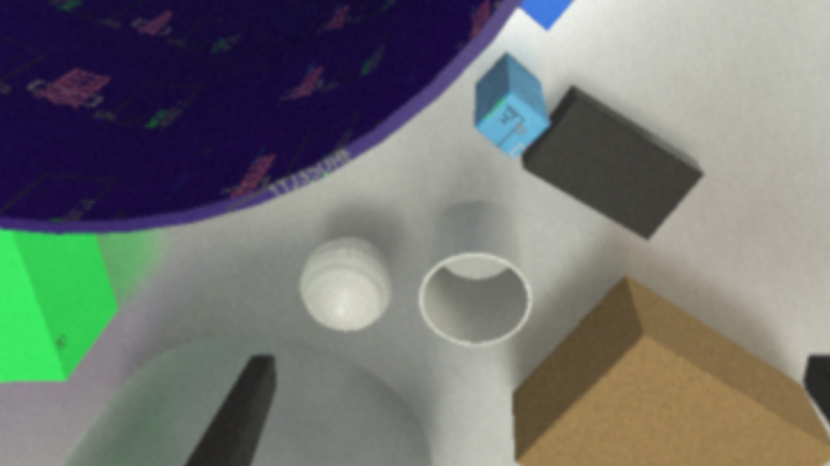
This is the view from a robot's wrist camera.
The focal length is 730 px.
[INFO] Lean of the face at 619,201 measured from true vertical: 90°
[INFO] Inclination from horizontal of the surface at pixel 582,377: 89°
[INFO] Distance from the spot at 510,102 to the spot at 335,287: 4.6in
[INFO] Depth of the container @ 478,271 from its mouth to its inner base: 1.8in
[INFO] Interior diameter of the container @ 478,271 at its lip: 1.8in
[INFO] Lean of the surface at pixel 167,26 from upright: 5°
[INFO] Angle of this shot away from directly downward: 31°
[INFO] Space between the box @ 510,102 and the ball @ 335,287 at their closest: 3.4in
